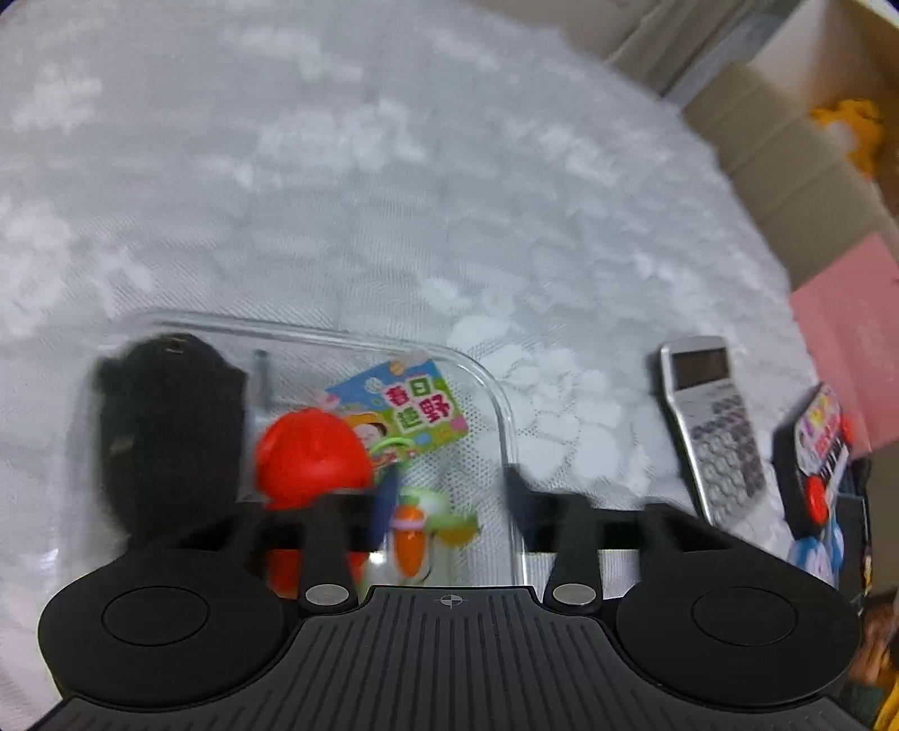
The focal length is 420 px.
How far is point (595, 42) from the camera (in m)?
1.413
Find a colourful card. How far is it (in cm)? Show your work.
Position in the image: (400, 397)
Opposite edges: (372, 367), (413, 456)
Apparent size = sqrt((413 - 372)^2 + (456 - 367)^2) = 98 px
Real size: about 4.5 cm
Depth = focal length * real size / apparent size = 420 * 4.5 / 98 = 19.3 cm
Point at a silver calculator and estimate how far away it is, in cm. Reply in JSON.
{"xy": [703, 399], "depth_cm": 31.7}
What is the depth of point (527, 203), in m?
0.367
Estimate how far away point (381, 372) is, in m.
0.187
